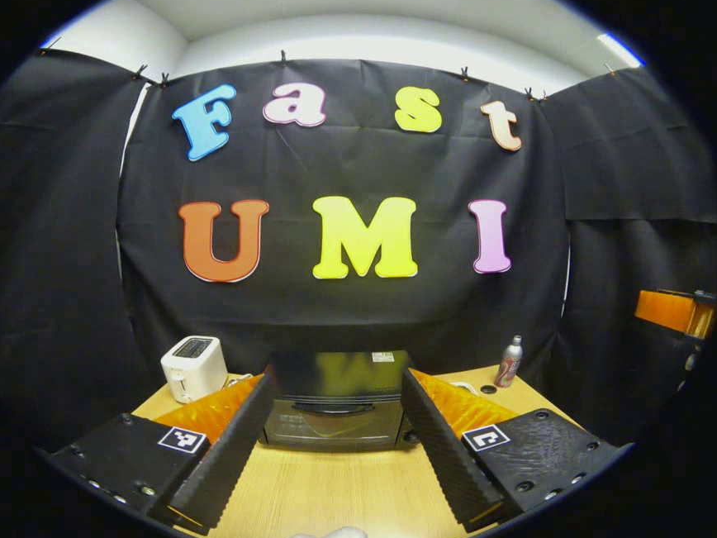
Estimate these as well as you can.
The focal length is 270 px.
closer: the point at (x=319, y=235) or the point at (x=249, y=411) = the point at (x=249, y=411)
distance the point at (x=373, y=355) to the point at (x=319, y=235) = 0.44 m
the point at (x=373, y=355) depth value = 0.54 m
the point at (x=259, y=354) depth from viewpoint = 0.74 m
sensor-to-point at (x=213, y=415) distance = 0.09 m
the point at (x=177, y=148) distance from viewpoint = 0.66 m
